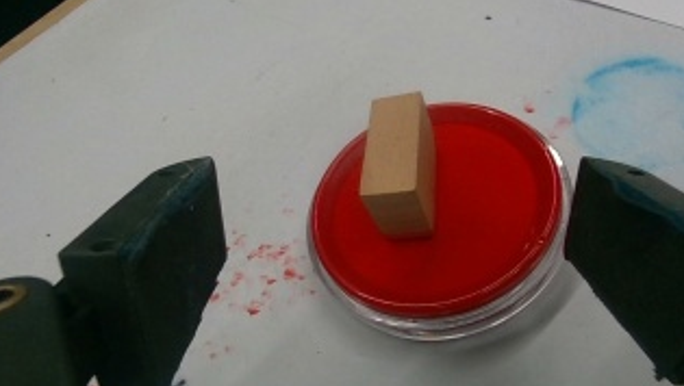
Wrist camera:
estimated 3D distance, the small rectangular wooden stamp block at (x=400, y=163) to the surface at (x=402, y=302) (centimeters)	3.7
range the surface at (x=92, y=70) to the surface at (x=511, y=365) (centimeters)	30.1
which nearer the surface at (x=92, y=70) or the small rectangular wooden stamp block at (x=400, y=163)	small rectangular wooden stamp block at (x=400, y=163)
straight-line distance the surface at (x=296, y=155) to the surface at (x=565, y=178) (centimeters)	10.5
